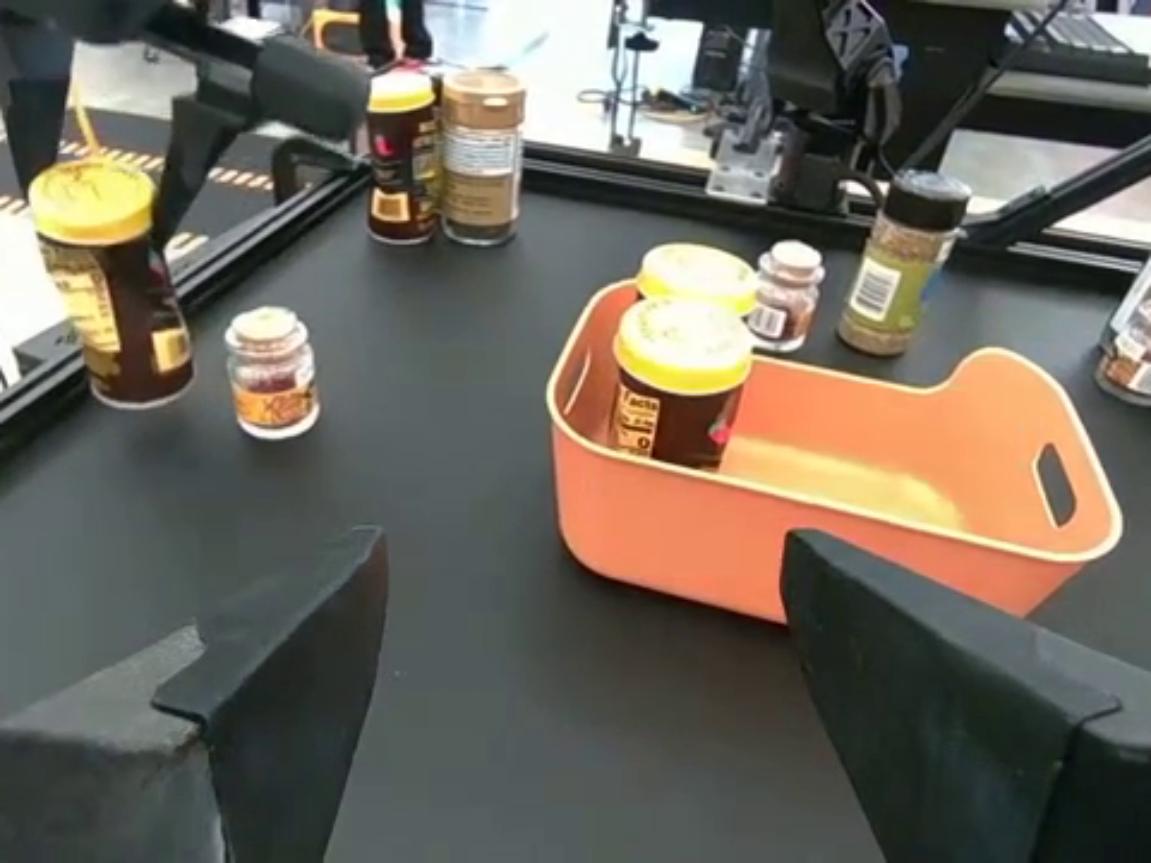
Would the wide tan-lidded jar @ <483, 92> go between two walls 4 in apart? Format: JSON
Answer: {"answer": true}
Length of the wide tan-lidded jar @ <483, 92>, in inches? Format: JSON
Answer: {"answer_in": 4.6}
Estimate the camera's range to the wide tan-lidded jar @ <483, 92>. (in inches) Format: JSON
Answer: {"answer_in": 20.6}
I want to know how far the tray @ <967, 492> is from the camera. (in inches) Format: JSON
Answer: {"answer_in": 14.2}
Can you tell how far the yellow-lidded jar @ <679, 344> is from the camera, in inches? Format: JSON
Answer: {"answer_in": 10.9}
